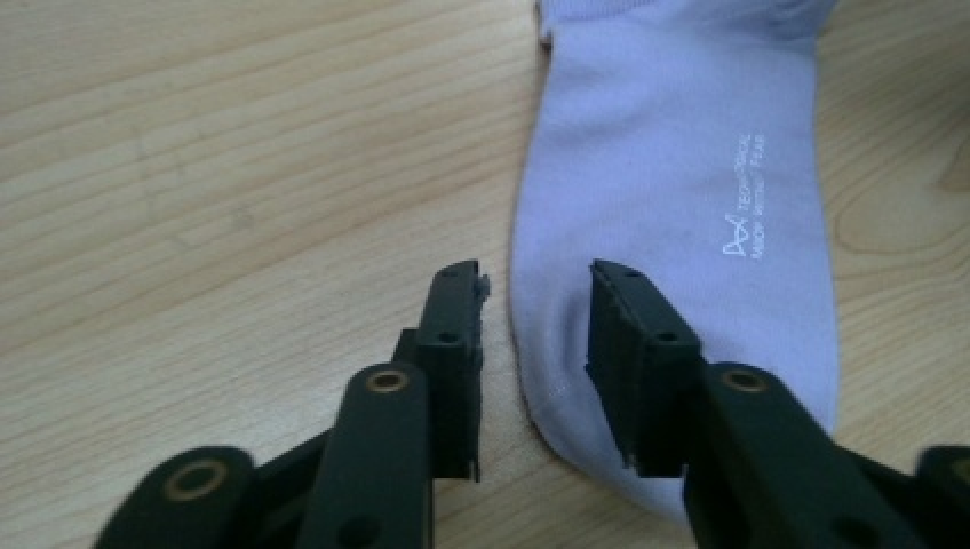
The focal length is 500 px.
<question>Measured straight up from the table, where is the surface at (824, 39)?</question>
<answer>0.0 cm.</answer>
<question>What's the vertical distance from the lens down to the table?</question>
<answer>11.5 cm.</answer>
